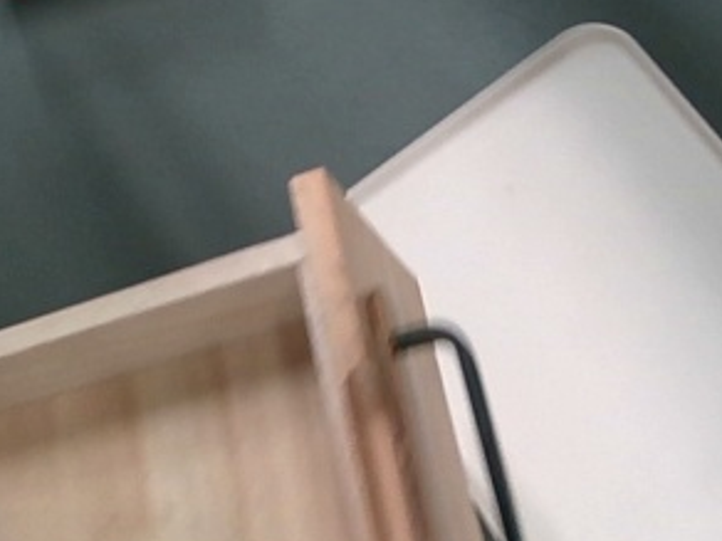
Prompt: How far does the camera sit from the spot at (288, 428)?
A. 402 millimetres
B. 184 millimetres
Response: A

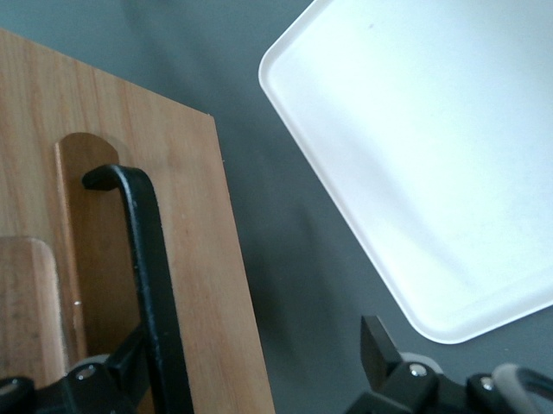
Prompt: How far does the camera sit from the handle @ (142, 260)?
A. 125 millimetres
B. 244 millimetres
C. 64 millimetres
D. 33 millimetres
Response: A

